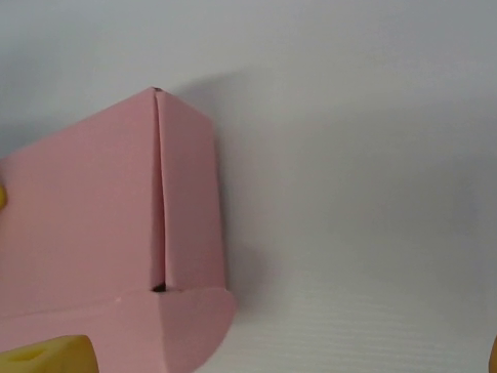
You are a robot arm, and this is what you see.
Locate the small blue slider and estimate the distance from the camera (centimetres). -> can't see any small blue slider
